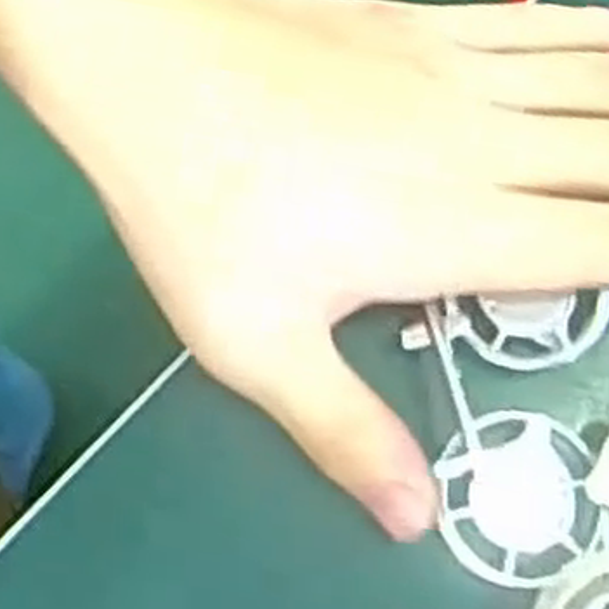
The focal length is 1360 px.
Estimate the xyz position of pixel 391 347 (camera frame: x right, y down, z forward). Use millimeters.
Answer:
(21, 10, 342)

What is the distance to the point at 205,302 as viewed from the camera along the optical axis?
311 mm

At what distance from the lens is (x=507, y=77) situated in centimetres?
33.2

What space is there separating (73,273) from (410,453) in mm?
840

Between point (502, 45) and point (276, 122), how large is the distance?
6.4cm

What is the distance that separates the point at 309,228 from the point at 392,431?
5.0 centimetres

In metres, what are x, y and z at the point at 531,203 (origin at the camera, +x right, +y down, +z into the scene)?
(0.052, -0.024, 0.320)

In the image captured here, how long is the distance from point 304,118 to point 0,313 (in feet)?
2.749

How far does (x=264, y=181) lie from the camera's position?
1.027 feet

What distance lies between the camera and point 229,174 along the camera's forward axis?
31.2 cm

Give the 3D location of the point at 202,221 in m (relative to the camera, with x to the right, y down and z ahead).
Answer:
(-0.024, -0.019, 0.311)

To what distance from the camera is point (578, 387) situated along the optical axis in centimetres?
35.0

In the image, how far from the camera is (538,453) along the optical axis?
1.074ft

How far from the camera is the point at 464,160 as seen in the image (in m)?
0.320

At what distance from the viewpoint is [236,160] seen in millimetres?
312

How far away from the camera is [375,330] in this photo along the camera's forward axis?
341mm
